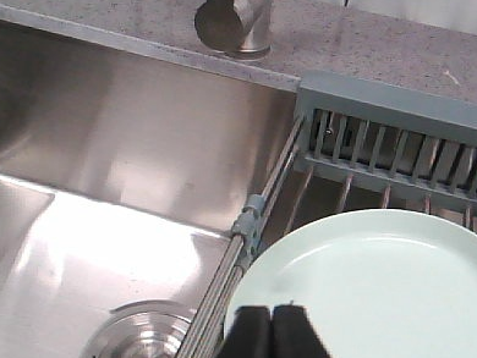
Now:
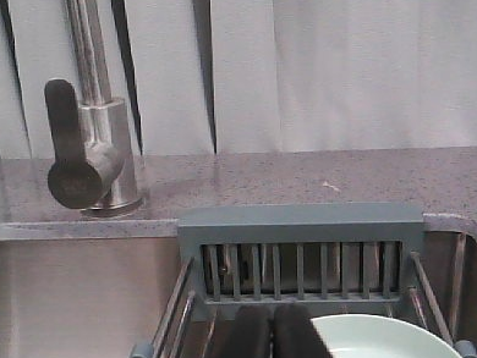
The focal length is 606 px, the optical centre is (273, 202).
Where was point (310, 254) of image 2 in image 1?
[412, 140]
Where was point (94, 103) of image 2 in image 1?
out of view
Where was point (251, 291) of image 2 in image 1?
[348, 157]
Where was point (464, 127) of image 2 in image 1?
out of view
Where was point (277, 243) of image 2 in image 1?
[385, 125]
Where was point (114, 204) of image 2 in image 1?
[245, 47]
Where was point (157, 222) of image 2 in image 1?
[280, 76]
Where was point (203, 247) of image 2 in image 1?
[317, 110]
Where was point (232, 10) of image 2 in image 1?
out of view
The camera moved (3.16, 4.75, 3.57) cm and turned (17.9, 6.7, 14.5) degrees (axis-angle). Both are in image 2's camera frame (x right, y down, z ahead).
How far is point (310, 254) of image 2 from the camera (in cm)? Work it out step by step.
In image 1: (412, 140)
Lens distortion: small
Corrected for the turn = (412, 140) rotated by (-17.9, -6.7, -14.5) degrees = (344, 305)
Parallax in y = 305 − 254 = 51 px
Pixels from centre = 305 − 202 = 103 px
Depth = (focal length × move down − pixels from centre × move ahead) / parallax = (606 × 4.75 − 103 × 3.57) / 51 = (2878.5 − 367.71) / 51 = 2510.79 / 51 = 49.2 cm
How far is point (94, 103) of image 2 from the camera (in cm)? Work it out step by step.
In image 1: out of view, so can't triangulate
Depth ≈ 48.3 cm
